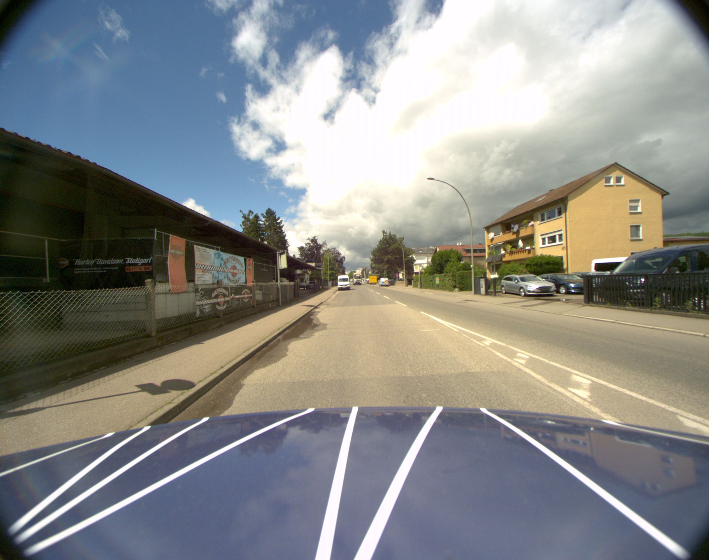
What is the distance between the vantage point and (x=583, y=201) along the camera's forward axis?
25.0 metres

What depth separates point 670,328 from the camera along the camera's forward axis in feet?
23.3

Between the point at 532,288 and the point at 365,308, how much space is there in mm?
11125

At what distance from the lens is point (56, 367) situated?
426 cm

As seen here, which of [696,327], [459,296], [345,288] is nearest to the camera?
[696,327]

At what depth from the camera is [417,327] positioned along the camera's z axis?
27.7ft

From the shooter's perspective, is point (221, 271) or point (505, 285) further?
point (505, 285)

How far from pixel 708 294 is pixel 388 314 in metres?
9.95

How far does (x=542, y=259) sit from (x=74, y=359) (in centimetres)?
3239

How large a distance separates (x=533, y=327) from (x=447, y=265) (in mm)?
20923

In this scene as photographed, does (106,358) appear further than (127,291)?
No

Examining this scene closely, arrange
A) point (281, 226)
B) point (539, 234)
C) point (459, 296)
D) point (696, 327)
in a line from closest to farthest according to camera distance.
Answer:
1. point (696, 327)
2. point (459, 296)
3. point (539, 234)
4. point (281, 226)

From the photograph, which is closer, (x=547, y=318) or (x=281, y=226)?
(x=547, y=318)

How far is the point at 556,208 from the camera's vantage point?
26643 mm

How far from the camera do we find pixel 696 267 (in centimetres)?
978

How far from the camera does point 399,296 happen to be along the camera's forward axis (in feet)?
73.1

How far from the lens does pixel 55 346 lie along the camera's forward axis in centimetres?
584

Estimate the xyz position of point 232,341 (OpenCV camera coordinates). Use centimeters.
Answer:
(-336, 161, 678)

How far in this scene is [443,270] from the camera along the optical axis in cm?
2863

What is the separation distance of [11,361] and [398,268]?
53.8 meters

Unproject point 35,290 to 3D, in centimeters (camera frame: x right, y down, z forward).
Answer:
(-814, 20, 634)

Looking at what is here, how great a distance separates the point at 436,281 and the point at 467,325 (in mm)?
22787

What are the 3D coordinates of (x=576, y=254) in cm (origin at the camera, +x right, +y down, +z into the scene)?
(2215, -288, 2504)
